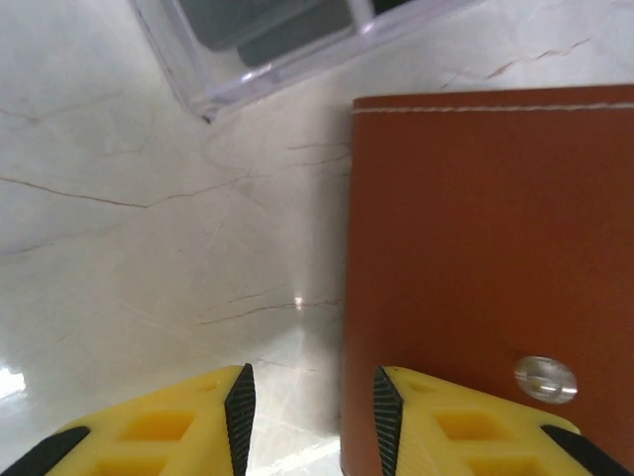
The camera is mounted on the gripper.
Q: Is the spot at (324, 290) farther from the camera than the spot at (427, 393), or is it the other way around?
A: The spot at (324, 290)
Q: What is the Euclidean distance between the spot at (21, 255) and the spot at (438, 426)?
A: ~8.5 cm
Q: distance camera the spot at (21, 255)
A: ~7.8 cm
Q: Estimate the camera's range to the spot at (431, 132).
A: ~7.8 cm
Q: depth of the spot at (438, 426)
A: ~6.2 cm
